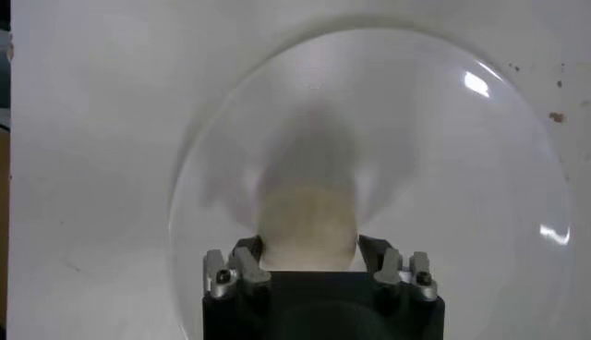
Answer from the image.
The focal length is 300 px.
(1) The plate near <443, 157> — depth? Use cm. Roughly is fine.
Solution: About 25 cm.
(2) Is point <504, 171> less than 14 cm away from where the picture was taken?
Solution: No.
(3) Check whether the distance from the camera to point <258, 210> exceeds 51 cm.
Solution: No.
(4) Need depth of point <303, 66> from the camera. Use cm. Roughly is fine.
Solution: About 23 cm.
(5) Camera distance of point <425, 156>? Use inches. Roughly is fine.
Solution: About 10 in.
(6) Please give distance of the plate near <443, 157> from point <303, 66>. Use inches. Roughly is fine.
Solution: About 5 in.
